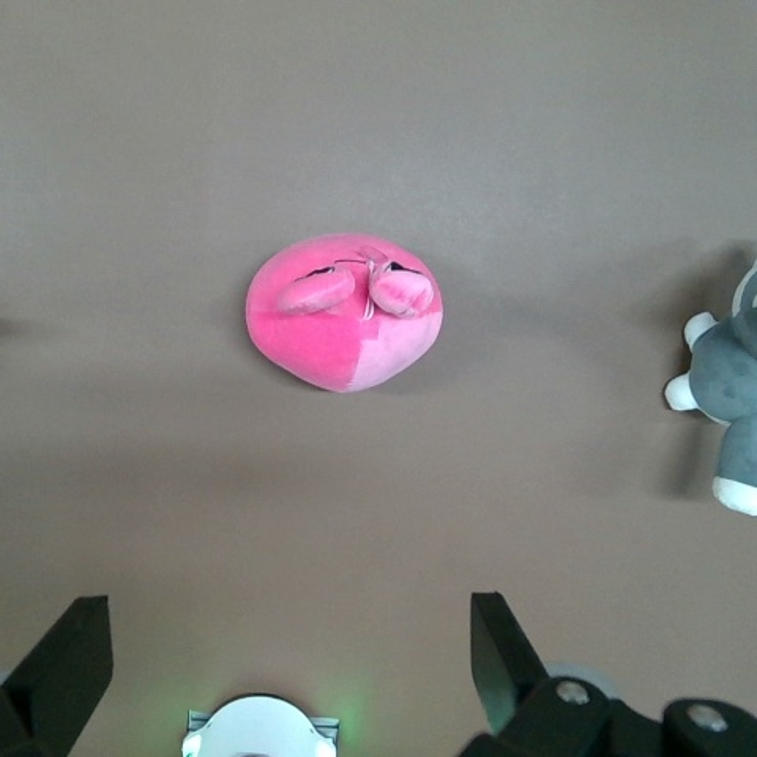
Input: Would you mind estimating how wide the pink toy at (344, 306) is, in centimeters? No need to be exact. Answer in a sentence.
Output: The width across the pink toy at (344, 306) works out to 17 centimeters.
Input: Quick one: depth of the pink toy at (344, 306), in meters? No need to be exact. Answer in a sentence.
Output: The camera sees the pink toy at (344, 306) at a depth of 0.52 meters.
